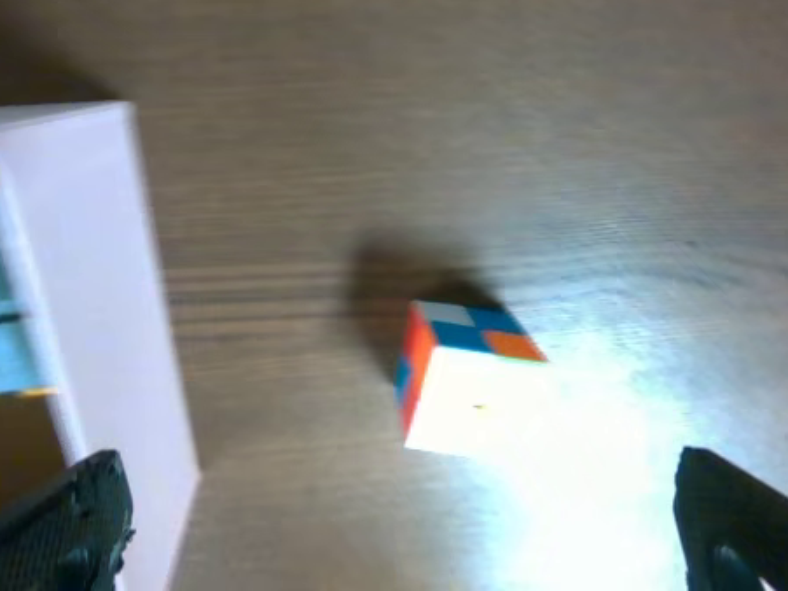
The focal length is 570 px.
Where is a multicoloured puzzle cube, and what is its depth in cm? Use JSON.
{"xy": [472, 371], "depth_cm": 22.8}
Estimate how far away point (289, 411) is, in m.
0.286
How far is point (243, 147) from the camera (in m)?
0.239
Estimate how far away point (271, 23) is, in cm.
22.4
